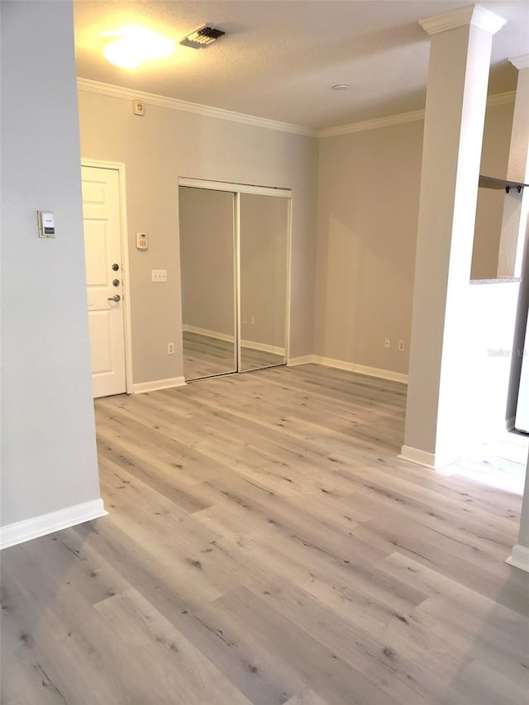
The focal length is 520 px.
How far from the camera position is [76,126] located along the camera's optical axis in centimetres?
239

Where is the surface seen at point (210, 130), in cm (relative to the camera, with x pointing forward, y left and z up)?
(516, 53, 219)

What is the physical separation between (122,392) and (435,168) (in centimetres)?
336

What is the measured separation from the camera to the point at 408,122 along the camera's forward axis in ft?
17.2

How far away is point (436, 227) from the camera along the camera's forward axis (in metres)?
3.16

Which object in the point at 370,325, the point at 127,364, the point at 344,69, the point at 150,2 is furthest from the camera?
the point at 370,325

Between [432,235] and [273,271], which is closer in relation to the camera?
[432,235]

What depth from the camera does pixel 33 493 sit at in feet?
8.15

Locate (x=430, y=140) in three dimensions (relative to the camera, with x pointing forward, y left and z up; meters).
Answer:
(3.13, -0.99, 1.27)

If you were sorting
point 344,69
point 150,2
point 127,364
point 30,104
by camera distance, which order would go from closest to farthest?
point 30,104, point 150,2, point 344,69, point 127,364

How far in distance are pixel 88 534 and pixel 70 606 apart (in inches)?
20.6

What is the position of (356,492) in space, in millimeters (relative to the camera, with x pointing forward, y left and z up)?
(3010, -530, -804)

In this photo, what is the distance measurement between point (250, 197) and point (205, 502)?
3.74 meters

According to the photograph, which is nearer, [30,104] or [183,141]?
[30,104]

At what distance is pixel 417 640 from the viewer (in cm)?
187

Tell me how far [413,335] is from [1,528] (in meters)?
2.55

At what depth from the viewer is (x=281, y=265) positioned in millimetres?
6062

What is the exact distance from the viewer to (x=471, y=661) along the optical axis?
1773mm

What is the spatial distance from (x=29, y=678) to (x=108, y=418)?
104 inches

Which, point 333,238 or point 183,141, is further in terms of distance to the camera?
point 333,238

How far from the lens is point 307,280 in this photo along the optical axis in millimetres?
6328

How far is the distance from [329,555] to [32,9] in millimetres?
2702

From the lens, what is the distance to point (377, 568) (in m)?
2.29
